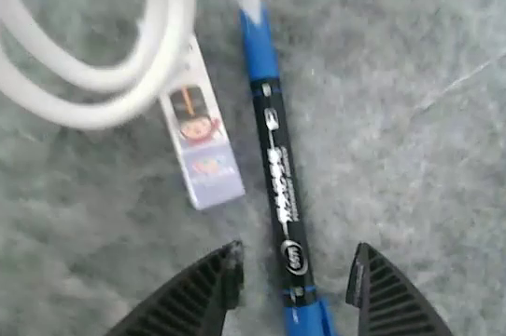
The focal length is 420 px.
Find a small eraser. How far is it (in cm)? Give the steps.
Location: (200, 146)
Edges: (169, 130), (220, 114)
Apparent size = √((220 − 169)² + (130 − 114)²) = 53 px
Real size ≈ 1.7 cm
Depth = focal length × real size / apparent size = 420 × 1.7 / 53 = 13.5 cm
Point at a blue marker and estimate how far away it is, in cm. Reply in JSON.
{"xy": [280, 189], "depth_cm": 13.8}
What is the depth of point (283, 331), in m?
0.144
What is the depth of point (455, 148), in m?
0.153
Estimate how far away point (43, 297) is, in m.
0.138
